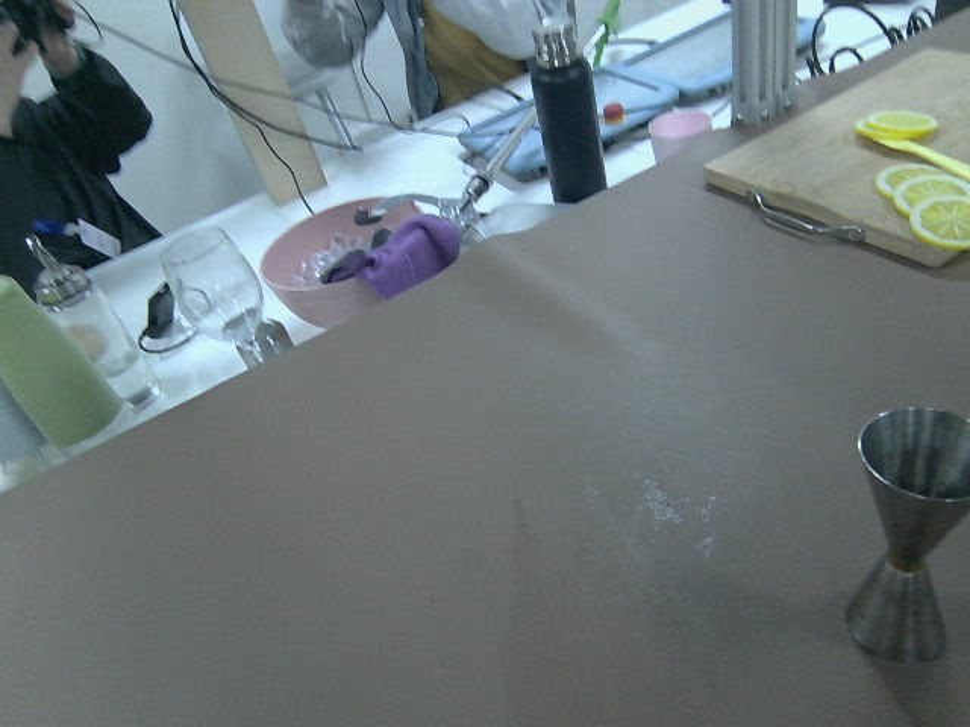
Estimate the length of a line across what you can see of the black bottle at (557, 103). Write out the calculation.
Physical size ≈ 6.9 cm
Endpoints: (535, 108), (595, 97)
Apparent size = √((595 − 535)² + (108 − 97)²) = 61 px
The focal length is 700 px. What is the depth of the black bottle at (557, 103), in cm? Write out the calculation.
Distance from the camera = focal length × physical size / apparent size = 700 × 6.9 / 61 = 79.2 cm
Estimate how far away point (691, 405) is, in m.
0.468
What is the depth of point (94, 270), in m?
1.165
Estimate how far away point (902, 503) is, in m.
0.256
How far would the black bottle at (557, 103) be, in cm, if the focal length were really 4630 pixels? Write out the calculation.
Distance from the camera = focal length × physical size / apparent size = 4630 × 6.9 / 61 = 523.7 cm
